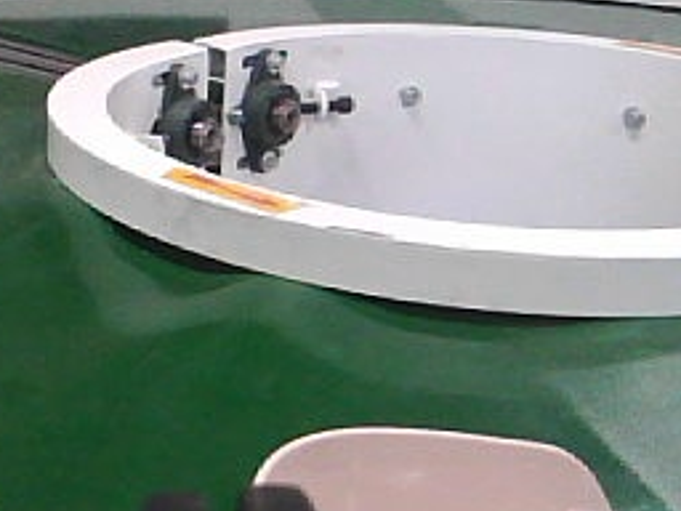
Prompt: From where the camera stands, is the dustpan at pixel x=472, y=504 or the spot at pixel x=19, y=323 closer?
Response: dustpan at pixel x=472, y=504

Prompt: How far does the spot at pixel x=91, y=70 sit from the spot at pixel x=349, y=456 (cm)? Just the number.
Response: 58.2

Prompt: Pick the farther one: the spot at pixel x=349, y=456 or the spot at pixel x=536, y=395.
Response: spot at pixel x=536, y=395

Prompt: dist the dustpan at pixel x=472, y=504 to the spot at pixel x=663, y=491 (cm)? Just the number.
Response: 9.5

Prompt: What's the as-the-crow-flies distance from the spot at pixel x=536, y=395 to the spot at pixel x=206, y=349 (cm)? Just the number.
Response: 14.6

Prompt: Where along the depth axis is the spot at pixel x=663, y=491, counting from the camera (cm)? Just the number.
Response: 50.6

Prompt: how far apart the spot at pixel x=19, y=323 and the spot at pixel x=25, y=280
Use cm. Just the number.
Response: 5.0

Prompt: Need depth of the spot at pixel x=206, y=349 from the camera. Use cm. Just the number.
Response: 59.2

